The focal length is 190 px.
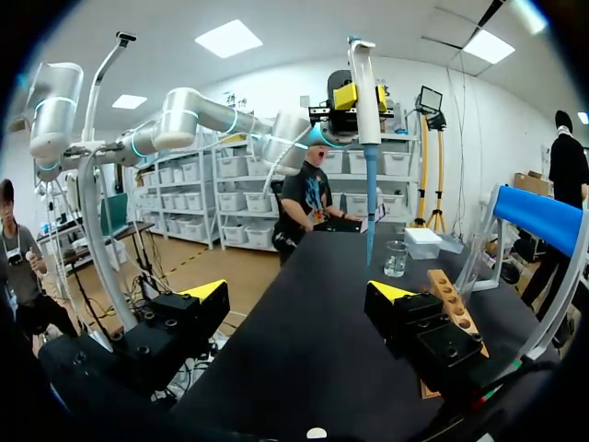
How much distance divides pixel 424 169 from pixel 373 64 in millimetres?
1617

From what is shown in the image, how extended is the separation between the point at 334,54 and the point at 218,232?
2990 mm

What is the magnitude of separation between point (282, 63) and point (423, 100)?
198.1 centimetres

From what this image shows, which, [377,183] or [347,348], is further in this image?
[377,183]

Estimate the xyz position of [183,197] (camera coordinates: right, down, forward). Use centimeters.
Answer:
(-167.5, -25.8, 248.5)

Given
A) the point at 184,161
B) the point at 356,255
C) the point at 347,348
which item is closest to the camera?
the point at 347,348

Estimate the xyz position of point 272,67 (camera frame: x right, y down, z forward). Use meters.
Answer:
(-0.367, -2.135, 2.208)

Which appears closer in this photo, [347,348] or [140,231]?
[347,348]

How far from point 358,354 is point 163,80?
3653 millimetres

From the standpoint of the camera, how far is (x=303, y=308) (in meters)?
0.374

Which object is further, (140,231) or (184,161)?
(184,161)

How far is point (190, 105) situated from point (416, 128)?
1.926 m

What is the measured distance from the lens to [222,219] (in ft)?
8.416

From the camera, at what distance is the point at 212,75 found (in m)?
2.227

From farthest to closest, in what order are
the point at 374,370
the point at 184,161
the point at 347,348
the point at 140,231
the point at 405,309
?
the point at 184,161 → the point at 140,231 → the point at 347,348 → the point at 374,370 → the point at 405,309

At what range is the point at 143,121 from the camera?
3.109 metres

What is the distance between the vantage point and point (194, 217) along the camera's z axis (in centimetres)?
274.9

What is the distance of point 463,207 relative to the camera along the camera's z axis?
6.354 ft

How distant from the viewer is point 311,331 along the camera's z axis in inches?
12.05

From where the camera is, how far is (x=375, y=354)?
0.772 feet

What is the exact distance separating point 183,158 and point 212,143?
94.6cm

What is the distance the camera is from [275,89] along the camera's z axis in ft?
7.505

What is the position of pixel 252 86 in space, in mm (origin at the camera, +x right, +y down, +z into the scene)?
(-671, -1899, 2352)
